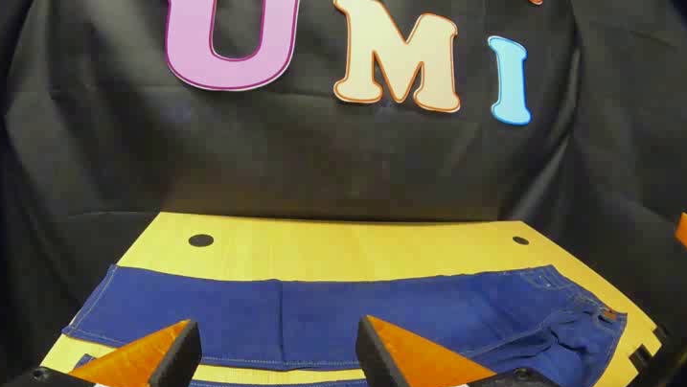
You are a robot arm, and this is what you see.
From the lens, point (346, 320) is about 392 mm away.
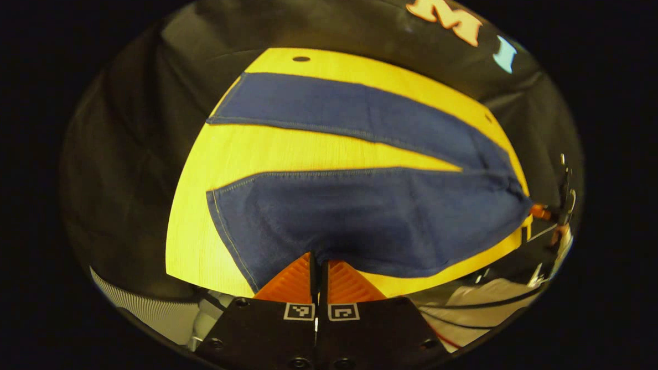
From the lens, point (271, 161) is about 202 mm away.
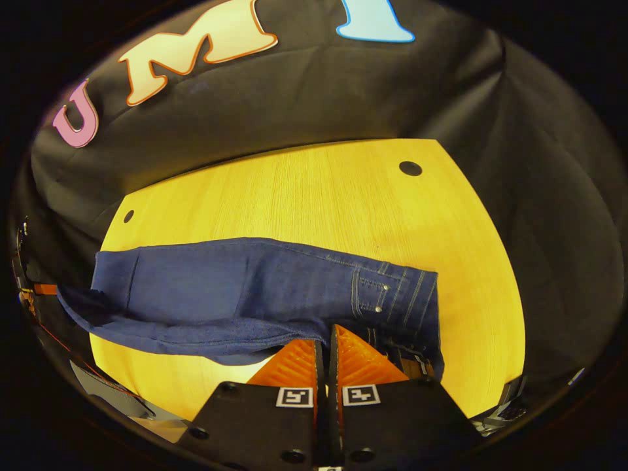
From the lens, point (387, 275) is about 287 mm away.
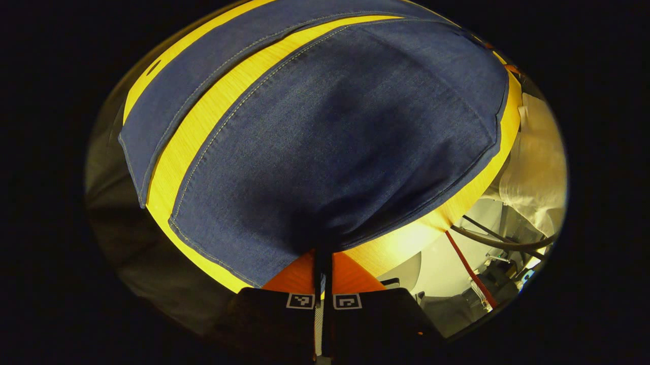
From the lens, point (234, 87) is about 92 mm away.
